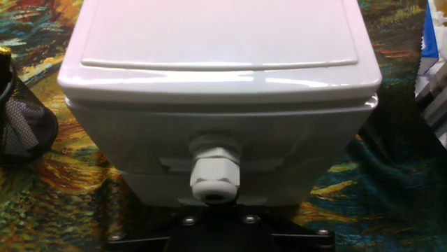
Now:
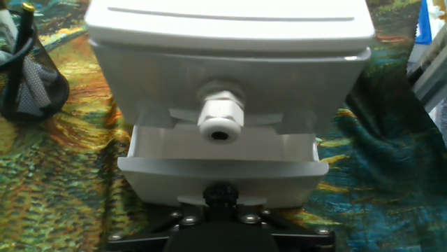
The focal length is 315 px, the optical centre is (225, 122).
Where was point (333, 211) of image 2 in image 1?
[343, 243]
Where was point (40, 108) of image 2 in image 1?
[28, 149]
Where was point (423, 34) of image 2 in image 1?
[428, 46]
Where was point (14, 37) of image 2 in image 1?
out of view
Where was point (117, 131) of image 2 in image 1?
[110, 170]
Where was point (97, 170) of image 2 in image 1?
[92, 212]
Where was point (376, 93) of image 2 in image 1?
[382, 115]
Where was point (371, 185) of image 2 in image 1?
[382, 214]
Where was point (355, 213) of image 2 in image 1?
[366, 245]
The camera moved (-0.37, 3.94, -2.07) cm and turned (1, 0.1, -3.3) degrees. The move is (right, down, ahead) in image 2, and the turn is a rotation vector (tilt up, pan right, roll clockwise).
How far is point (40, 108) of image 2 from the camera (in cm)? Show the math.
In image 1: (28, 149)
Lens distortion: small
With the camera's turn undone = (28, 149) rotated by (-1, -0.1, 3.3) degrees = (26, 143)
Disparity in y = 143 - 108 = 35 px
Pixels from centre = 143 - 122 = 21 px
Depth = (focal length * move down - pixels from centre * move ahead) / disparity = (315 * 3.94 - 21 * (-2.07)) / 35 = (1241.1 - (-43.47)) / 35 = 1284.57 / 35 = 36.7 cm
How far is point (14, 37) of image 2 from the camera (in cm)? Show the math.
In image 1: out of view, so can't triangulate
Estimated depth ~ 33.0 cm
